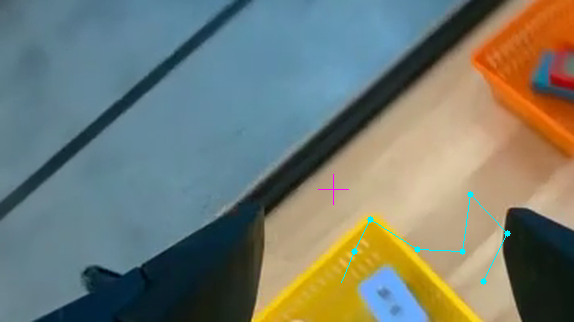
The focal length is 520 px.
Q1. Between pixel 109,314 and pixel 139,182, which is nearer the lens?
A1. pixel 109,314

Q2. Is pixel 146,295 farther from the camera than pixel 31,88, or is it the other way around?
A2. pixel 31,88

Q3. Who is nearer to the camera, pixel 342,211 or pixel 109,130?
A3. pixel 342,211

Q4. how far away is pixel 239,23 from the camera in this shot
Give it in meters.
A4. 1.87

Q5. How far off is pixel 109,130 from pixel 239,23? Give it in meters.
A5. 0.59

